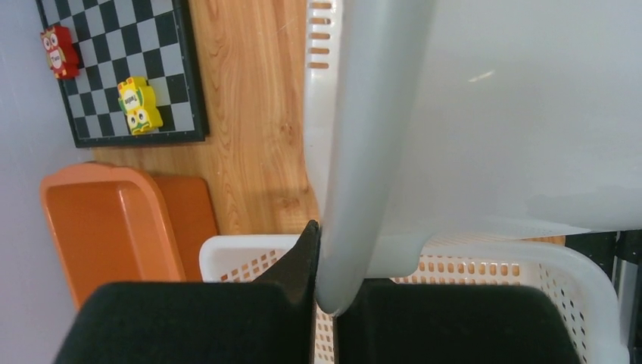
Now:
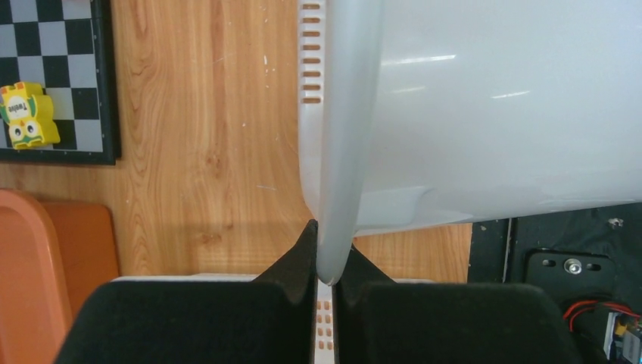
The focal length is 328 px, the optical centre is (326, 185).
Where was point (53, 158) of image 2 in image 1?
[160, 140]
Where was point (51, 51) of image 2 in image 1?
[147, 46]
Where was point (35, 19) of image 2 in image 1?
[134, 20]
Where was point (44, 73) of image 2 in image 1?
[145, 67]
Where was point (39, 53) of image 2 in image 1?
[140, 50]
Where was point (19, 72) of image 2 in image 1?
[129, 69]
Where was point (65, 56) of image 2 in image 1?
[158, 49]
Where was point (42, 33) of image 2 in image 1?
[140, 32]
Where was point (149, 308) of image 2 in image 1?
on the gripper
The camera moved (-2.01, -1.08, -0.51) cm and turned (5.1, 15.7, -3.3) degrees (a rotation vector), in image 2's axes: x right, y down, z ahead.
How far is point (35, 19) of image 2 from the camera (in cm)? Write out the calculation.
Same point in image 1: (134, 20)
Lens distortion: small
Corrected for the turn = (134, 20) rotated by (-5.1, -15.7, 3.3) degrees = (12, 7)
Disparity in x = 12 - 35 = -23 px
Pixels from centre = 12 - 326 = -314 px
Depth = (focal length * move right - pixels from centre * move ahead) / disparity = (328 * (-2.01) - (-314) * (-0.51)) / (-23) = (-659.28 - 160.14) / (-23) = -819.42 / (-23) = 35.6 cm
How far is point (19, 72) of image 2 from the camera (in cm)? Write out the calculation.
Same point in image 1: (129, 69)
Lens distortion: small
Corrected for the turn = (129, 69) rotated by (-5.1, -15.7, 3.3) degrees = (-3, 62)
Disparity in x = -3 - 19 = -22 px
Pixels from centre = -3 - 326 = -329 px
Depth = (focal length * move right - pixels from centre * move ahead) / disparity = (328 * (-2.01) - (-329) * (-0.51)) / (-22) = (-659.28 - 167.79) / (-22) = -827.07 / (-22) = 37.6 cm
